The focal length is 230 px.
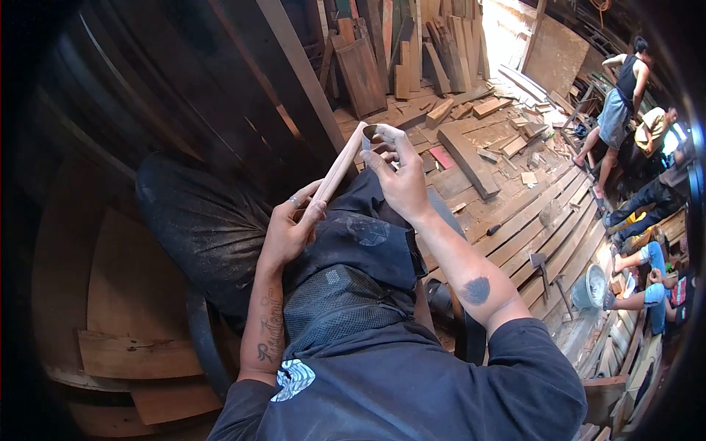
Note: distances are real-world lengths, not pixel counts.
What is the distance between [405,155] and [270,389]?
41.3 cm

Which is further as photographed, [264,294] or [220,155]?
[220,155]

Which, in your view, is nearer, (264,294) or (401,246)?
(264,294)

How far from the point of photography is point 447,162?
1.288 metres

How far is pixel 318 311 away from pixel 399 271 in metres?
0.206

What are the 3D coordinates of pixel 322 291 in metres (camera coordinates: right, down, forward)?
(-0.060, 0.121, 0.361)

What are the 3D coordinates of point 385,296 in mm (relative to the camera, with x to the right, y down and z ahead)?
(50, 145, 402)

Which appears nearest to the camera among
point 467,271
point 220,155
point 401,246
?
point 467,271

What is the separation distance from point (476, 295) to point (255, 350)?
37.6cm

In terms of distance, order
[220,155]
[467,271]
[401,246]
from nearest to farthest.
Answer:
[467,271] → [401,246] → [220,155]

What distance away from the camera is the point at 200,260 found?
29.1 cm

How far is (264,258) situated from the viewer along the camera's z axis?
1.086 feet

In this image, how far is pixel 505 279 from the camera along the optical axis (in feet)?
1.013

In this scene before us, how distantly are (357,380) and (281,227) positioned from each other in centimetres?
24.1

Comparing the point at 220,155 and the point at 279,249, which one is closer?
the point at 279,249

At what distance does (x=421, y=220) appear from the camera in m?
0.333

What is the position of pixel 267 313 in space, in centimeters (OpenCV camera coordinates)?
(-14.9, 15.5, 32.6)

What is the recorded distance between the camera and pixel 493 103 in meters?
1.480

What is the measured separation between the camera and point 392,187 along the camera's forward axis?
0.322 meters

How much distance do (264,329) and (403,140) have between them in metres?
0.369

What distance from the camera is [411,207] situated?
329mm

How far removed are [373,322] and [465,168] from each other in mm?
1179

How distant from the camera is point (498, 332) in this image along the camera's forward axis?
24.7 cm
